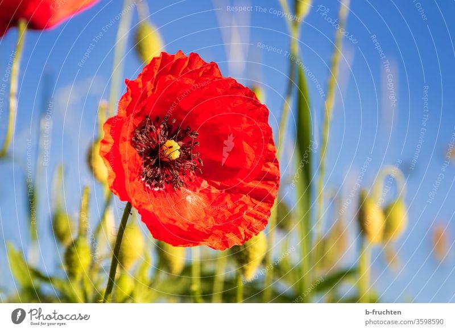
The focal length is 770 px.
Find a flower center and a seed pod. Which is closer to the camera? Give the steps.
Flower center: at (166, 153), depth ≈ 25.2 cm
Seed pod: at (371, 219), depth ≈ 28.2 cm
Depths: 25.2 < 28.2
Closer to the camera: flower center
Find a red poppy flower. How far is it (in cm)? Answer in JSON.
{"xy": [192, 153], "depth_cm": 25.7}
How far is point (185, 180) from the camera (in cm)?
25.4
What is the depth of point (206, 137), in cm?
25.5
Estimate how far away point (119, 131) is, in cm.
22.5
